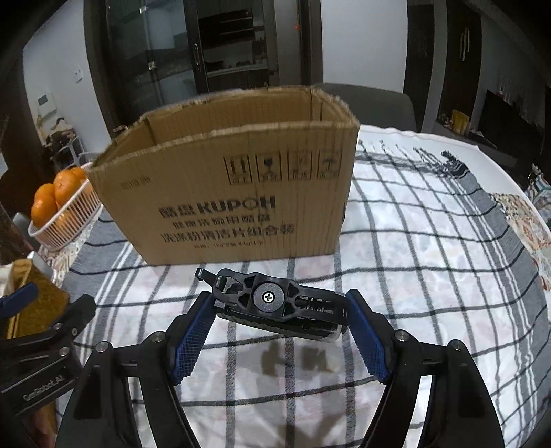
depth check: the central screw located at (x=268, y=296) vs the open cardboard box located at (x=234, y=193), which is farther
The open cardboard box
In this picture, how far from the camera is the spot at (x=356, y=403)?
Around 13.1cm
Tell me the distance from the viewpoint to the spot at (x=293, y=120).
Around 24.3cm
Looking at this photo, what's the depth of the spot at (x=110, y=130)?
Around 105.8cm
how far away is the central screw located at (x=268, y=296) from the open cardboard box located at (x=234, y=193)
Around 8.9cm
What's the depth to the spot at (x=378, y=155)?
Around 38.7cm
Is the spot at (x=406, y=132) nearer than 30cm to the camera or not? True or false?
False
